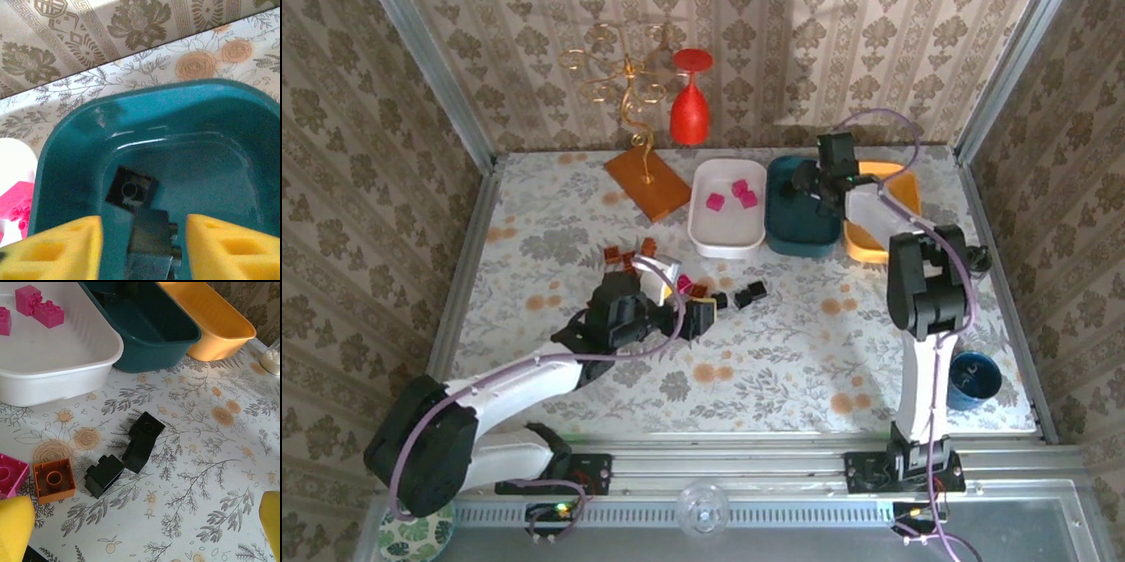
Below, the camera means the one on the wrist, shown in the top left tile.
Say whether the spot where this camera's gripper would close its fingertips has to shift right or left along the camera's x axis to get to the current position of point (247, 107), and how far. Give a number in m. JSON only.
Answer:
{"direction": "right", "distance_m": 0.065}

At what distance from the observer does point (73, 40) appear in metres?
0.253

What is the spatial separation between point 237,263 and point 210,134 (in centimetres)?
14.1

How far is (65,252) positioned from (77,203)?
4.94 inches

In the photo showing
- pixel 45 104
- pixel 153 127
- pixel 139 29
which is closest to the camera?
pixel 153 127

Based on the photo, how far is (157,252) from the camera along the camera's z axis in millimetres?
87

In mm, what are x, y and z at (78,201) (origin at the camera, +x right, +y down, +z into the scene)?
(-50, 50, 185)

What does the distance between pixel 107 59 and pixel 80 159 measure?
5.93 inches

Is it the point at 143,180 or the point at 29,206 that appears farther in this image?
the point at 29,206

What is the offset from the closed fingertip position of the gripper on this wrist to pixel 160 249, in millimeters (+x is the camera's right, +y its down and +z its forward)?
(6, 7, -5)

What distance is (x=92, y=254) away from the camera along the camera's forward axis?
7.8cm

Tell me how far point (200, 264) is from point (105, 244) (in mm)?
135

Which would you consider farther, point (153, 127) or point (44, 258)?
point (153, 127)

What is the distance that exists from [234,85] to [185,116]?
0.045 metres

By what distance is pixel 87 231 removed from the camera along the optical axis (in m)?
0.076

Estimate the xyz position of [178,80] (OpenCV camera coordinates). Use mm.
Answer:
(39, -60, 228)

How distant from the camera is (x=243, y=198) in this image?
0.171 meters

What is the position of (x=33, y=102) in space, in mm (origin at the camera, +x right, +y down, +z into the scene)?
(-133, -46, 283)

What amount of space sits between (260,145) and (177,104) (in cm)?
6.2

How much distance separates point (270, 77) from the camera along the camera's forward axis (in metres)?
0.199

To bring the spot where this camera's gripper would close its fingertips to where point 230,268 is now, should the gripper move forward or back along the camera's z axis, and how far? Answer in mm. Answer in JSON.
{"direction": "back", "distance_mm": 39}

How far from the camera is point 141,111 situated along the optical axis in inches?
6.70

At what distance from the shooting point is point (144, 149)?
8.12 inches

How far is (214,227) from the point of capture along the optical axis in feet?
0.255

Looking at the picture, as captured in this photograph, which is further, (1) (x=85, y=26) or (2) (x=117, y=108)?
(1) (x=85, y=26)

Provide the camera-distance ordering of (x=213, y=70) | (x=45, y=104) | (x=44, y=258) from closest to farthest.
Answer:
1. (x=44, y=258)
2. (x=213, y=70)
3. (x=45, y=104)

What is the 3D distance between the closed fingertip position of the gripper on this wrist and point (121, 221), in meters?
0.108
